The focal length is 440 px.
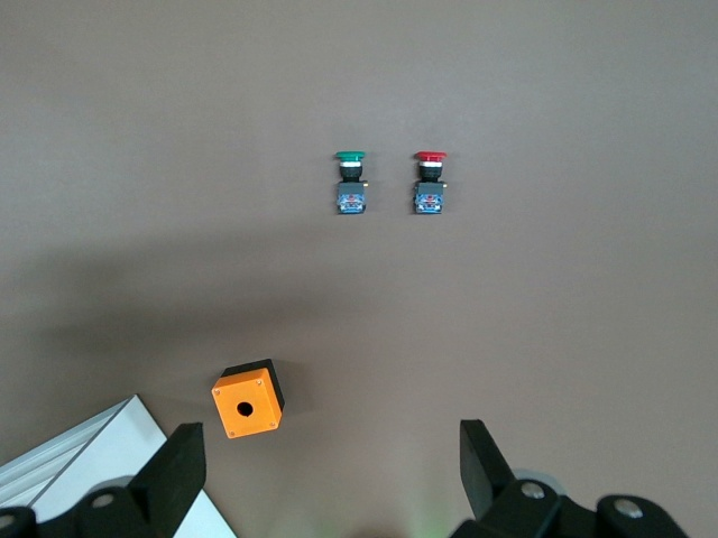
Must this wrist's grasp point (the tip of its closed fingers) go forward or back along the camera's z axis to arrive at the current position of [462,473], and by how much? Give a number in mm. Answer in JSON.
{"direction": "back", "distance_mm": 19}

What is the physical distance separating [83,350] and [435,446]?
551mm

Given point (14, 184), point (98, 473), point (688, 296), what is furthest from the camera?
point (688, 296)

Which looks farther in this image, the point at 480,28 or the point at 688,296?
the point at 688,296

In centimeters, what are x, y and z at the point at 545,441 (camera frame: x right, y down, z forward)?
(28.7, 26.6, 67.3)

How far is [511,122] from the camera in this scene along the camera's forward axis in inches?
22.08

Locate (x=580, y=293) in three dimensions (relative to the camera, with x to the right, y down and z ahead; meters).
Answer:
(0.312, 0.032, 0.616)

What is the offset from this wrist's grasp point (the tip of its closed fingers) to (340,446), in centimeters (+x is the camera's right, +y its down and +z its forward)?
(-2.2, 21.5, 51.1)

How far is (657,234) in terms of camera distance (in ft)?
1.956

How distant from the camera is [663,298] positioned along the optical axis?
2.028 ft

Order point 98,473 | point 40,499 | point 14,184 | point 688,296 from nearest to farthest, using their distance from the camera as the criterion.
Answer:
point 40,499, point 98,473, point 14,184, point 688,296

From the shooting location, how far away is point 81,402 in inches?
25.76

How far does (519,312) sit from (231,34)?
0.533 metres

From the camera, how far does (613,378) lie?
2.126 feet

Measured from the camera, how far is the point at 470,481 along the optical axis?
13.2cm

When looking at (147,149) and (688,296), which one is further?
(688,296)

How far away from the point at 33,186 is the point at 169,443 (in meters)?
0.613

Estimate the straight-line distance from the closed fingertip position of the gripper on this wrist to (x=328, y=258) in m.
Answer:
0.448

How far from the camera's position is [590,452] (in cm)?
67.8

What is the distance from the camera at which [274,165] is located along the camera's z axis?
573 mm

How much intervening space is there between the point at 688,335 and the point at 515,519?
700 millimetres

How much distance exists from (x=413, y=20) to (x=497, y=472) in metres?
0.553

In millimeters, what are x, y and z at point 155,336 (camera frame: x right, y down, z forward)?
(-301, 96, 630)

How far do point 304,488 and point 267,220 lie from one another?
0.432m

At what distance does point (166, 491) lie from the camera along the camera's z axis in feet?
0.393

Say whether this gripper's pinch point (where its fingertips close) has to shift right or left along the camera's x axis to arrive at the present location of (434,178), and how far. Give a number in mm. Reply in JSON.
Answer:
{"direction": "right", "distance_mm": 105}
